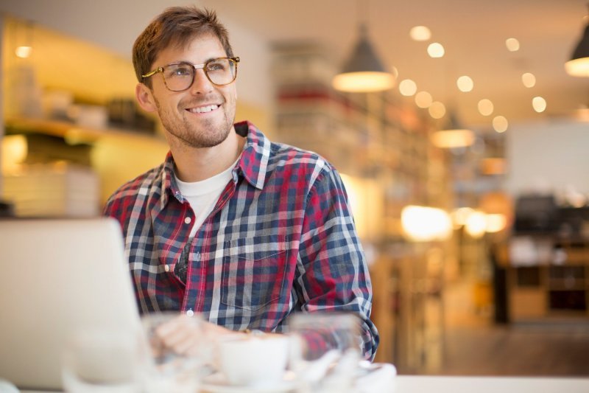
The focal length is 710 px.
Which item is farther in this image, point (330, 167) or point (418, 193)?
point (418, 193)

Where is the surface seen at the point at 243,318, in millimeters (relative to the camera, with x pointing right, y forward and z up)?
(-120, 1661, -286)

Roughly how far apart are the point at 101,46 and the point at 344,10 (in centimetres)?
290

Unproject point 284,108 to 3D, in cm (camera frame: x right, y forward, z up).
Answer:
(-12, 873, 108)

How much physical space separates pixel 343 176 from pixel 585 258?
3.18m

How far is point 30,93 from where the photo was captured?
188 inches

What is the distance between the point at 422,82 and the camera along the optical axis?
11.2 metres

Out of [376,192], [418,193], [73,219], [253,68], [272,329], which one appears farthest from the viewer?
[418,193]

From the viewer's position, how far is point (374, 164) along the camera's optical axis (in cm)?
1076

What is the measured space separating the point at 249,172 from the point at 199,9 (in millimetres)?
473

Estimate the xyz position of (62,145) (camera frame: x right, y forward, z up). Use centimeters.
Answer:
(-182, 556, 40)

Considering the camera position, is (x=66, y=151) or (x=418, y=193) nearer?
(x=66, y=151)

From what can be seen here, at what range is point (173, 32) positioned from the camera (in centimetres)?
175

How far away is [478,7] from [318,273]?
6.29m

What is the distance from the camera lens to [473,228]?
1672cm

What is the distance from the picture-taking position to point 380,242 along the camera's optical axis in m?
10.9

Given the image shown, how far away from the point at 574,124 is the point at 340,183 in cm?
1097

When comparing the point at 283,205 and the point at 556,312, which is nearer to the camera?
the point at 283,205

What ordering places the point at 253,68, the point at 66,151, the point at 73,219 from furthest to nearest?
the point at 253,68 > the point at 66,151 > the point at 73,219

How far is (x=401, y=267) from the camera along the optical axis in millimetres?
6000

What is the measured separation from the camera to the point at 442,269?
6996mm

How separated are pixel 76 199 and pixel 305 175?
356cm

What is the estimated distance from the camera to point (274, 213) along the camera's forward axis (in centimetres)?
170
